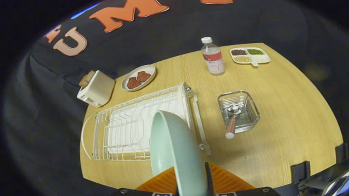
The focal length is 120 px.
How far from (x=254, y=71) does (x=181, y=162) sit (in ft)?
1.544

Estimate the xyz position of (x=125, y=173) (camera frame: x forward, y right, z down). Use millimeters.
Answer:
(359, -194, 259)

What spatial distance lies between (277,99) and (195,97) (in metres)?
0.292

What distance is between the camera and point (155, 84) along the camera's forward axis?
0.552 meters

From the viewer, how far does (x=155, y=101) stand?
1.563ft

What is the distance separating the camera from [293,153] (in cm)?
19.3

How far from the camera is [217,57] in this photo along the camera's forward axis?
401mm

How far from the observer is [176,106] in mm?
418

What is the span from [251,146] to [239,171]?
0.254 ft

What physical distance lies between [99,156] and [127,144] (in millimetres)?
200

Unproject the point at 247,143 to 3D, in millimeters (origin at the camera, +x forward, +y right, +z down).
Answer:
(269, 198, 115)

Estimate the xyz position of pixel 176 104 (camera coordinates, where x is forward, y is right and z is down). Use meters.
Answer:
(0.422, 0.007, 0.024)

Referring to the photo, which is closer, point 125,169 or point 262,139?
point 262,139

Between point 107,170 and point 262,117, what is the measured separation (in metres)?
0.623

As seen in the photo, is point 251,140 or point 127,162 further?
point 127,162

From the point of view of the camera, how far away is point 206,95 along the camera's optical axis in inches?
16.35

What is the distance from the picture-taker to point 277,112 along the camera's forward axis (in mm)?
283

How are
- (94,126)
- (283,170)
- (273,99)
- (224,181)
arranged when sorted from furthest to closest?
(94,126), (273,99), (283,170), (224,181)

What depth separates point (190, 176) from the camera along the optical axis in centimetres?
7.8

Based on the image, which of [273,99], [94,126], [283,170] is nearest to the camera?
[283,170]

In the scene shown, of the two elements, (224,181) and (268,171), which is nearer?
(224,181)

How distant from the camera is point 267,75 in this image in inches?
14.44

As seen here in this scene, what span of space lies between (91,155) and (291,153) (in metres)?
0.862
